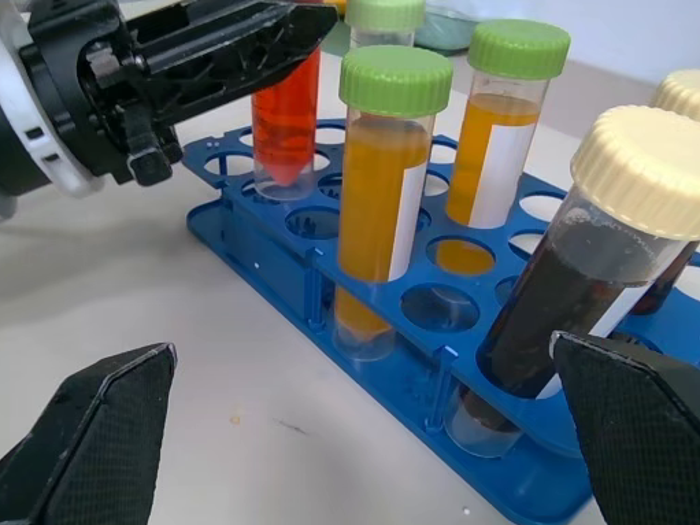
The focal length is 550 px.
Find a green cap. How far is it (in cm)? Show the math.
Location: (510, 48)
Edges: (471, 43), (566, 55)
Span in the image = sqrt((566 - 471)^2 + (55 - 43)^2) = 96 px
Physical span ≈ 3.3 cm
Depth = focal length * physical span / span in the image = 550 * 3.3 / 96 = 18.9 cm
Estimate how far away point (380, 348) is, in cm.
22.2
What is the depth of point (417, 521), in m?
0.181
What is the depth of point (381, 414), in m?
0.215
